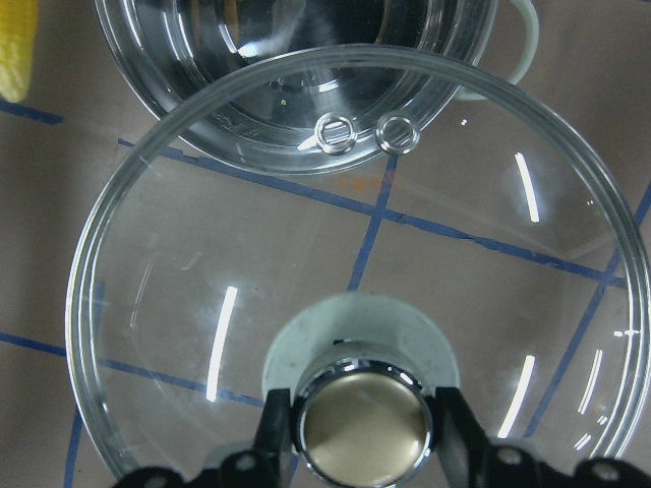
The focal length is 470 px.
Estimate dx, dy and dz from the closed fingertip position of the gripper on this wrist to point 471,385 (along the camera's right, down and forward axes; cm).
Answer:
(13.9, 9.1, 33.6)

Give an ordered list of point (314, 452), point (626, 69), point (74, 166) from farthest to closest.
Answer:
point (74, 166) → point (626, 69) → point (314, 452)

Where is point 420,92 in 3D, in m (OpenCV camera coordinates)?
(0.059, -0.096, 0.299)

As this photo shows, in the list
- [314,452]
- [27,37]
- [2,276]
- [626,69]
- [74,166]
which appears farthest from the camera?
[2,276]

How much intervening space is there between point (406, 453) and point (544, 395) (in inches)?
16.71

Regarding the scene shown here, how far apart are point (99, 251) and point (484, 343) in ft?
1.309

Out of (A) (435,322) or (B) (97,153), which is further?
(A) (435,322)

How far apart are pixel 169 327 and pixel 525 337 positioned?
0.349 m

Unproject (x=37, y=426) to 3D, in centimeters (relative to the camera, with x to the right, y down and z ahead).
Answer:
(-32.5, 20.4, 52.6)

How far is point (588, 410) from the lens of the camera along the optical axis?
502mm

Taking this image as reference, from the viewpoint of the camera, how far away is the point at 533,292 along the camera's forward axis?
0.466 m

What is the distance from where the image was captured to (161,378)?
43.0 cm

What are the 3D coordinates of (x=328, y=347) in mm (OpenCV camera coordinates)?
(0, 35, 159)

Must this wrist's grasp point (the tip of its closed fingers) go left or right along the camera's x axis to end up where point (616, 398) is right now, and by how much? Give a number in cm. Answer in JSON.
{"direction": "right", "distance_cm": 11.0}

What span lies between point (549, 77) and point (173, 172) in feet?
1.125

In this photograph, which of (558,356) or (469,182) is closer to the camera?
(469,182)

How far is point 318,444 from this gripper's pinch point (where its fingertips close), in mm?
24

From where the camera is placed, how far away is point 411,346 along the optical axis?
0.159 meters

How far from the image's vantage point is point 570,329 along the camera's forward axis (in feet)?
1.562

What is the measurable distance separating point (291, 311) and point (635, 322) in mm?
321

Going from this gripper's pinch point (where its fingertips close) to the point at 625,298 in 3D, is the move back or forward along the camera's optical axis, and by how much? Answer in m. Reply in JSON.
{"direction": "forward", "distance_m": 0.032}

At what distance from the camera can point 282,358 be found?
163 millimetres

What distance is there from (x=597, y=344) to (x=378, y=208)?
0.266 metres

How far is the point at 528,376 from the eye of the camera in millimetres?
492

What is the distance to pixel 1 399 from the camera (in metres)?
0.517

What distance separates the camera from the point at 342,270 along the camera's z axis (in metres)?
0.464

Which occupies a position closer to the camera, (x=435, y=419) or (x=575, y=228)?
(x=435, y=419)
